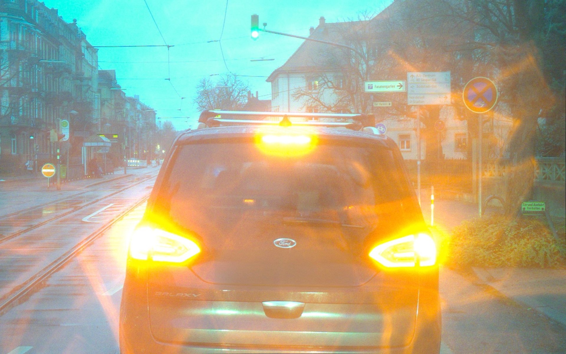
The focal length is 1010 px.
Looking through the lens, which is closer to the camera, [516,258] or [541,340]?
[541,340]

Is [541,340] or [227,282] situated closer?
[227,282]

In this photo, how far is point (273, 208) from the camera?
5.17m

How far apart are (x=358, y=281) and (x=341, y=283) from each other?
0.67 feet

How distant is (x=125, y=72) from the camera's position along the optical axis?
47.2 metres

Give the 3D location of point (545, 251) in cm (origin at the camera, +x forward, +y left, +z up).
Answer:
(1418, -371, -109)

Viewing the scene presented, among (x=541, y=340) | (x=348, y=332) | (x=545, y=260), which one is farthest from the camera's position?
(x=545, y=260)

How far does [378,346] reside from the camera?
5.12 meters

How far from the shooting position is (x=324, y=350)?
200 inches

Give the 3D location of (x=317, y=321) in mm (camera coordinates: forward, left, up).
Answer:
(5086, -182, -739)

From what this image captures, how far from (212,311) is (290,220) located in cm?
61

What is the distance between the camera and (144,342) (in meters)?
5.16

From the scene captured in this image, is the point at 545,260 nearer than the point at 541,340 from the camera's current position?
No

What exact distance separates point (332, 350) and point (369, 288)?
14.6 inches

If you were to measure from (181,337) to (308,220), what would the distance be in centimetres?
88

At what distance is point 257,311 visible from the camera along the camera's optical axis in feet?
16.9

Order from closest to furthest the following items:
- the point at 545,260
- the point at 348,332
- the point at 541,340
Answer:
the point at 348,332 → the point at 541,340 → the point at 545,260

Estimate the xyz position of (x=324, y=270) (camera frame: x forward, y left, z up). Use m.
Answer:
(5.19, -0.22, -0.49)

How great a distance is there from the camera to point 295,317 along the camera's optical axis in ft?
16.8

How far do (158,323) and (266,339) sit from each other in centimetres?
56

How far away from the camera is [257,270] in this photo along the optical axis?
5187mm

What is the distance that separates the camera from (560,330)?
9.81 m

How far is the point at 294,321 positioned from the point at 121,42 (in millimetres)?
43158
